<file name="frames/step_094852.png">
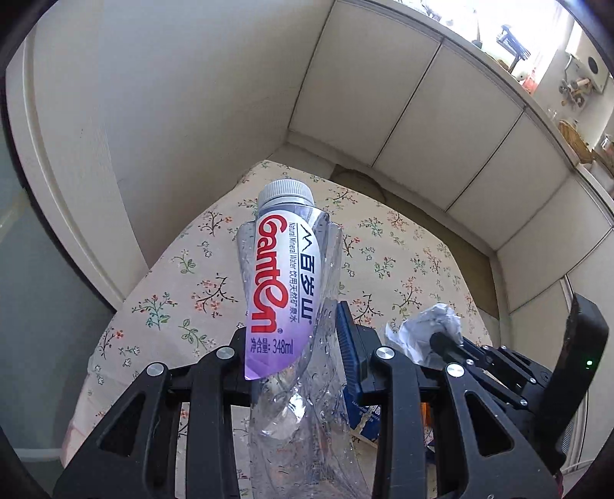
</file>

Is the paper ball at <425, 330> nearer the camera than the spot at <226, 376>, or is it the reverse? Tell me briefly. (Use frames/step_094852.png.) Closer: the spot at <226, 376>
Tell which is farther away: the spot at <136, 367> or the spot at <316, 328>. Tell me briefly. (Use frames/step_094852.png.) the spot at <136, 367>
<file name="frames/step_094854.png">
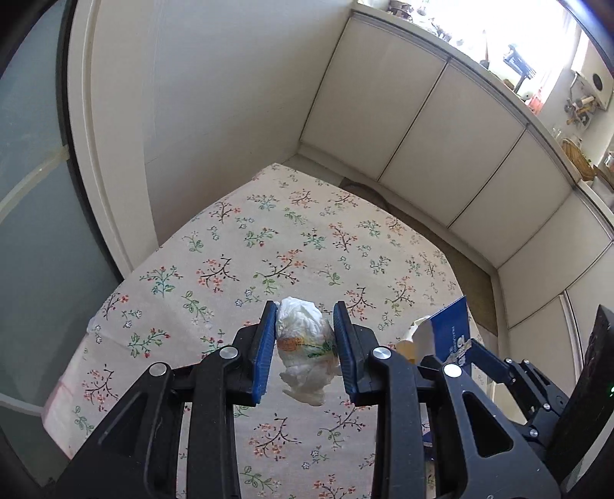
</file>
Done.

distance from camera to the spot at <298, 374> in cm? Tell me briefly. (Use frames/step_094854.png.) The spot at <298, 374> sits about 10.3 cm away.
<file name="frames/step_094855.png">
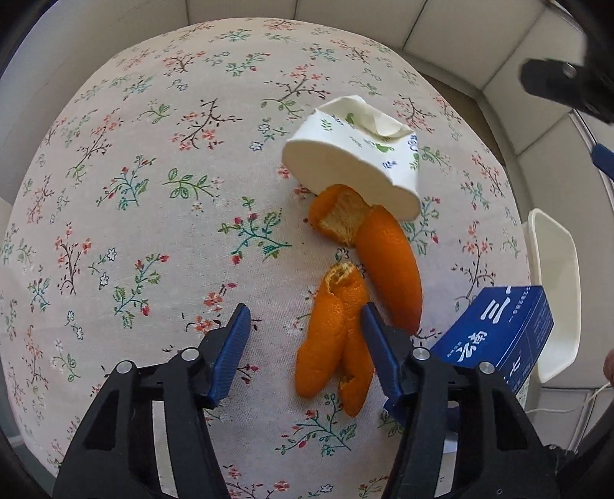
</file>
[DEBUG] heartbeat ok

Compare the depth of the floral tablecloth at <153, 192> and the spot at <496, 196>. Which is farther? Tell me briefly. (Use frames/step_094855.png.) The spot at <496, 196>.
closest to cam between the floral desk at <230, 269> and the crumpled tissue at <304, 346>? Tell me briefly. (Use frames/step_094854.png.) It's the crumpled tissue.
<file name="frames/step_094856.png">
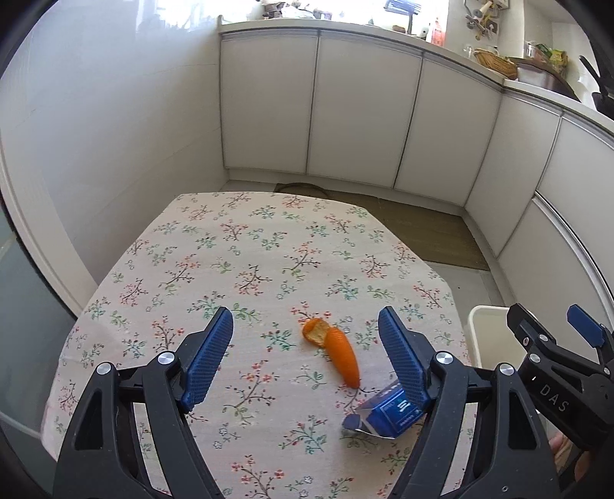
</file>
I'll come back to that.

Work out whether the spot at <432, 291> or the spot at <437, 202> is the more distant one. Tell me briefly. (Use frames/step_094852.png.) My answer is the spot at <437, 202>.
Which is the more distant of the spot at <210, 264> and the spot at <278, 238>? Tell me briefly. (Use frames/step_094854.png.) It would be the spot at <278, 238>.
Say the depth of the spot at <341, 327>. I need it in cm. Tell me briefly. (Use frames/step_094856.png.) I'd estimate 30.4 cm.
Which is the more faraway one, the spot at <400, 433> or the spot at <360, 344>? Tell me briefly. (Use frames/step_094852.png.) I'd go with the spot at <360, 344>.
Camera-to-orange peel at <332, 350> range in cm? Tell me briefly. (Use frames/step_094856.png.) 25.9 cm, roughly.
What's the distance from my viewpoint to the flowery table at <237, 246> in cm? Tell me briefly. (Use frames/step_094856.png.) 38.9 cm from the camera.
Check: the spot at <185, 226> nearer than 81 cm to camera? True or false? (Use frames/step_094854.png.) True
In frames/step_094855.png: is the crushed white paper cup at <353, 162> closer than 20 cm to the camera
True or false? True
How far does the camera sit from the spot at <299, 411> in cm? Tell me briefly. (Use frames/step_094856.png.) About 21.8 cm.
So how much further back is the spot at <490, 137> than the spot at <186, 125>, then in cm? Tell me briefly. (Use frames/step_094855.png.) The spot at <490, 137> sits 49.0 cm further back.
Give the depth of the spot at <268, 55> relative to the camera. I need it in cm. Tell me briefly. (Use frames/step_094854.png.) Roughly 41.6 cm.
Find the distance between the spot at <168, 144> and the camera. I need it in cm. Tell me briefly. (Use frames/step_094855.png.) 14.7 cm or so.
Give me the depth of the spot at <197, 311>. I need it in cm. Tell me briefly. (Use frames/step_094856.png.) I'd say 29.9 cm.
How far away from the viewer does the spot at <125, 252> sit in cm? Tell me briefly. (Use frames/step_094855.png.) 12.3 cm from the camera.
